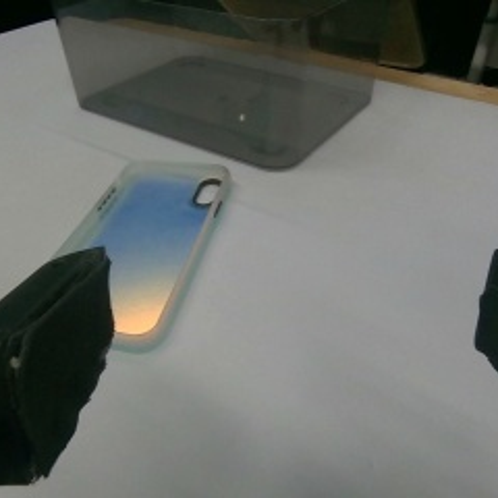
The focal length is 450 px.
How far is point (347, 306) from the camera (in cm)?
22.0
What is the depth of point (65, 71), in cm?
47.8
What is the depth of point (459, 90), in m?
0.47
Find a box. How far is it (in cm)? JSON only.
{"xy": [220, 77], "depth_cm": 29.2}
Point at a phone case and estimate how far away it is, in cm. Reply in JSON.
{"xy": [150, 220], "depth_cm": 27.5}
